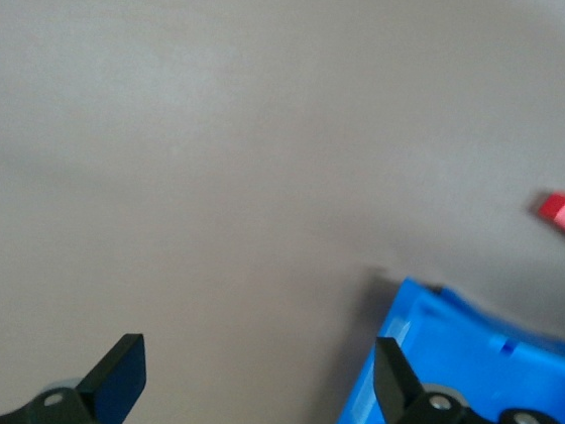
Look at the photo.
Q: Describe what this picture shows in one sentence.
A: A robot gripper's dark fingers reach over a plain greyish surface, with a blue plastic container at the lower right and part of a small red object at the right edge.
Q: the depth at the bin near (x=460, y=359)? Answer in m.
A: 0.533
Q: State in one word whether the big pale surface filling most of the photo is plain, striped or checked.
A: Plain
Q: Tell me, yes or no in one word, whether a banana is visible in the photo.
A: No
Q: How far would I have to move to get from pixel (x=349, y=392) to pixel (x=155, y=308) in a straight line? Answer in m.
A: 0.287
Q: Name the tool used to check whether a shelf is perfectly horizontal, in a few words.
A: A spirit level
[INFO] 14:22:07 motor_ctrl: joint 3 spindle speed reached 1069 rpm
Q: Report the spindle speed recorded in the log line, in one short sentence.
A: The spindle speed was 1069 rpm.
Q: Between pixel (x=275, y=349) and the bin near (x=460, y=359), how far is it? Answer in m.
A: 0.254
